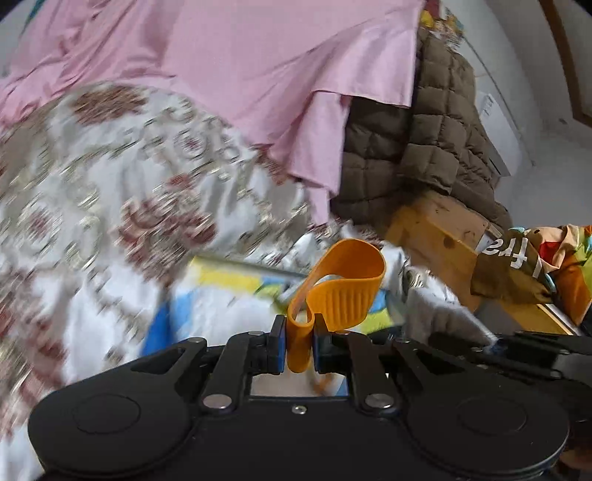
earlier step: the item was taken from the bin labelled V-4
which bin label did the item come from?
bin V-4
Please determine how far apart the orange silicone strap at (342, 284) and the spot at pixel (331, 211) are.
21.9 inches
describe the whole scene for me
a black gripper is in the foreground in what looks like a cluttered room. behind it there's a shiny patterned fabric with a pink cloth draped over it, and a dark quilted jacket or cover hangs nearby. there are also some blurry colourful items in the middle and a patterned cloth on the right.
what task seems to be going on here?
it looks like the gripper is picking up or moving a curved orange item, though the exact goal isn't clear.
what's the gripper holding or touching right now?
a curved orange plastic-looking piece
What depth would a depth sensor at the camera report for the spot at pixel (144, 117)?
15.5 inches
Say the depth of the orange silicone strap at (342, 284).
6.4 inches
